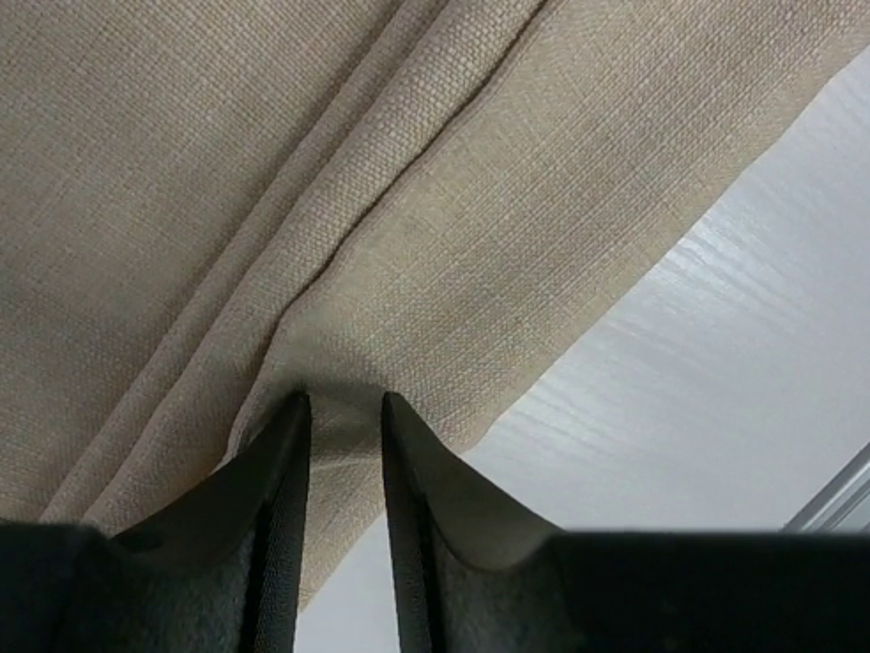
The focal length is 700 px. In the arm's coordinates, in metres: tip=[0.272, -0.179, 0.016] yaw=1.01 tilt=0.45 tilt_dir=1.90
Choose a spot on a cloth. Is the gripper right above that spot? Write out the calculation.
Cloth: pixel (149, 167)
Spot straight below the gripper: (341, 410)
Gap right in the image ≈ -0.032 m
Gap up in the image ≈ 0.055 m
Image right, in the arm's axes = (cos(yaw), sin(yaw)) = (cos(1.01), sin(1.01)) = (0.532, 0.847)
Image up, in the arm's axes = (-sin(yaw), cos(yaw)) = (-0.847, 0.532)
Move = gap right · image right + gap up · image up = -0.032 · (0.532, 0.847) + 0.055 · (-0.847, 0.532) = (-0.064, 0.002) m
Target = tip + move = (0.272, -0.179) + (-0.064, 0.002) = (0.208, -0.177) m
Length of the move = √((-0.064)² + 0.002²) = 0.064 m
Lined up (within 0.02 m)? 0.064 ≥ 0.02, so no
